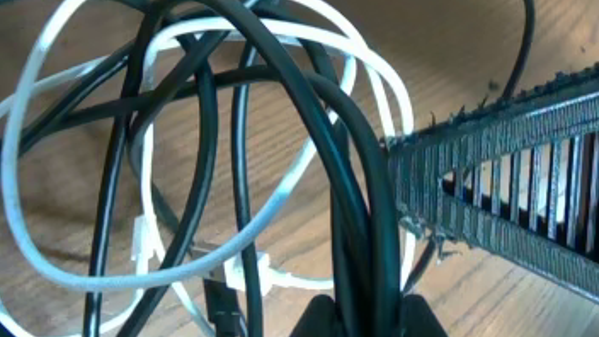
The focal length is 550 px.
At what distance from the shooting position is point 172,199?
9.91 inches

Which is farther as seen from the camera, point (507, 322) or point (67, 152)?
point (507, 322)

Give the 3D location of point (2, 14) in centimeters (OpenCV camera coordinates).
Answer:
(-11.6, -6.1, 22.9)

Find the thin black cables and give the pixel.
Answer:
(354, 172)

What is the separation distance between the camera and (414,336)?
7.7 cm

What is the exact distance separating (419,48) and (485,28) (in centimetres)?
7.1

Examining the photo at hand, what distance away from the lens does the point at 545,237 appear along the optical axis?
0.422ft

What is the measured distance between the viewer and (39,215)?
227 millimetres

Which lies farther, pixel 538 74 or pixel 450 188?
pixel 538 74

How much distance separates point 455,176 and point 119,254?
15.5 cm

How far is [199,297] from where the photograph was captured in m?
0.250

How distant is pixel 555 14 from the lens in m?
0.419

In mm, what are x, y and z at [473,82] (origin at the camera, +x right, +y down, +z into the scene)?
(118, -58, 359)

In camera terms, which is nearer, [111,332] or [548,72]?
[111,332]

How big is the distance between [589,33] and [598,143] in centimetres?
38.0

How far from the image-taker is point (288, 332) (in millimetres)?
270

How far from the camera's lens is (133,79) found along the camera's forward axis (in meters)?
0.165

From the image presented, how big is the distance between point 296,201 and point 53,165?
0.109 meters
